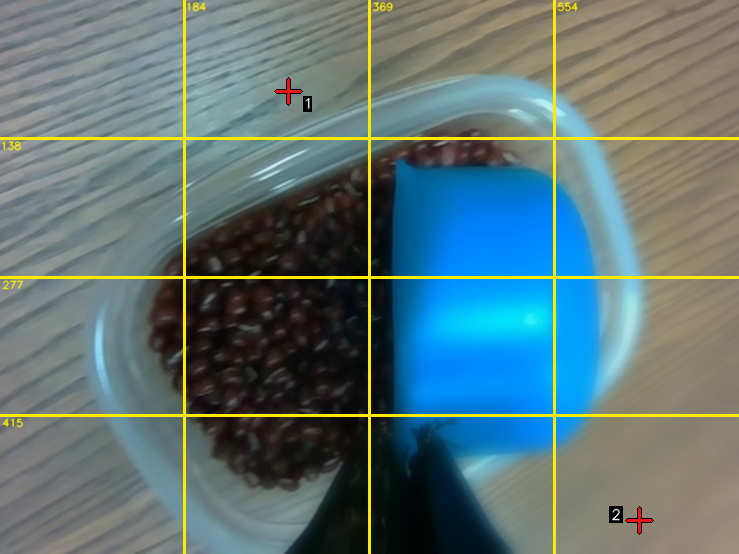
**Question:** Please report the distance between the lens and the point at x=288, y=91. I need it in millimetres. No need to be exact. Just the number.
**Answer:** 197

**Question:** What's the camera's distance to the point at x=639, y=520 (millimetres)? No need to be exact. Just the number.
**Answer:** 270

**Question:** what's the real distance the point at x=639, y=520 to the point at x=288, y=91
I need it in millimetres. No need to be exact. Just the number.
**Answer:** 290

